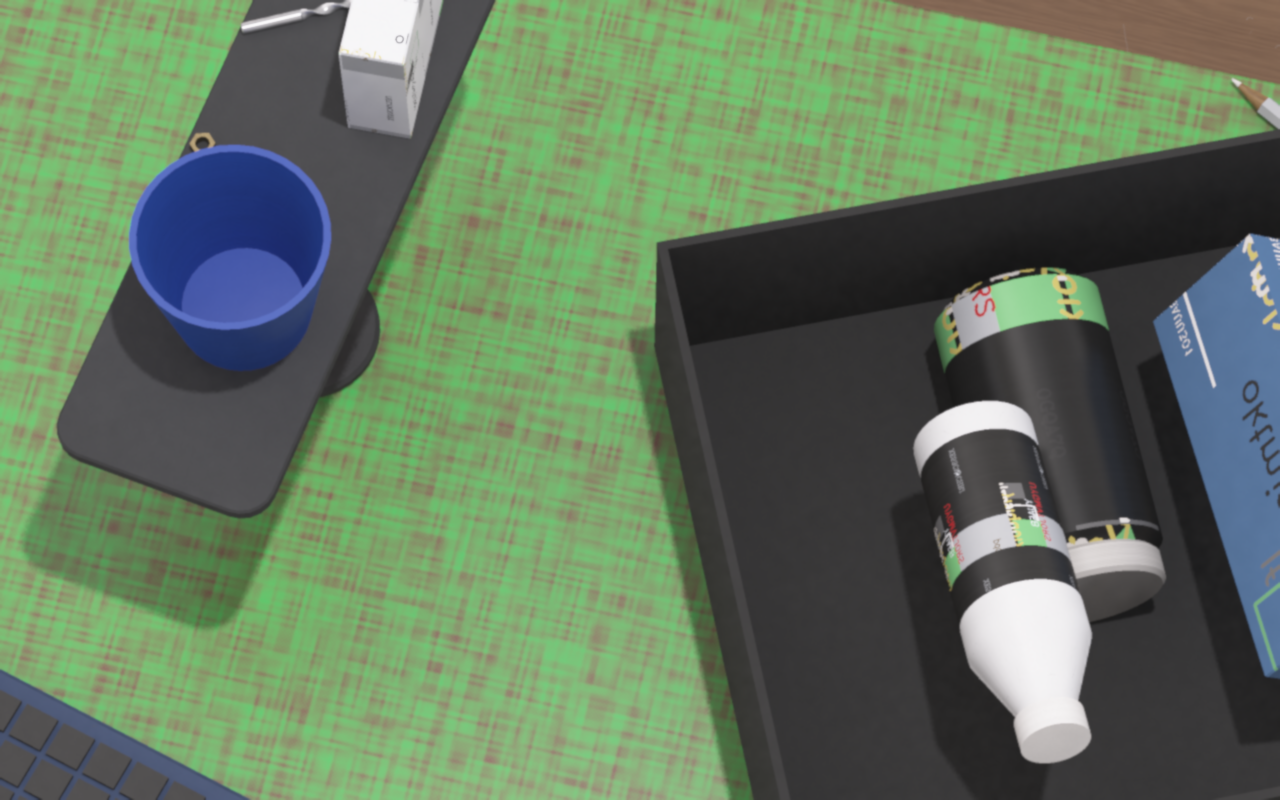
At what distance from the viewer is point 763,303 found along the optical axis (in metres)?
2.01

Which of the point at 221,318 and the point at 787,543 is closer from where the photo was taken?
the point at 221,318

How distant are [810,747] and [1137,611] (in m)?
0.16

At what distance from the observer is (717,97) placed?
209.3 cm

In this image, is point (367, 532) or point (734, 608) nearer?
point (734, 608)

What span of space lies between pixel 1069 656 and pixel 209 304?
396mm

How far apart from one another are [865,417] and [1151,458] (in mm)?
133

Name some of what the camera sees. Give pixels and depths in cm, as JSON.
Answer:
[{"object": "bottle", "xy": [1009, 570], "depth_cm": 185.6}, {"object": "jar", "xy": [1074, 417], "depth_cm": 194.7}]

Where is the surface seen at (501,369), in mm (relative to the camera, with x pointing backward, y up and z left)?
(-2040, 14, 64)

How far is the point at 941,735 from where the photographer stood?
1.97 m

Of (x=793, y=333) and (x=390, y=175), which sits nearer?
(x=390, y=175)

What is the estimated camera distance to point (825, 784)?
1.96 m

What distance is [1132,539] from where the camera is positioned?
1.94 meters

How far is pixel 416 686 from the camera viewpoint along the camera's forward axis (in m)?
1.98

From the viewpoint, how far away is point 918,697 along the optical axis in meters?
1.98

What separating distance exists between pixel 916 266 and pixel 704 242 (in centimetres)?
12.3

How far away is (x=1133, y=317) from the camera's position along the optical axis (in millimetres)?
2048

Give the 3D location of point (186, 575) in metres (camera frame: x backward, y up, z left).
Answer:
(-2.001, -0.080, 0.207)
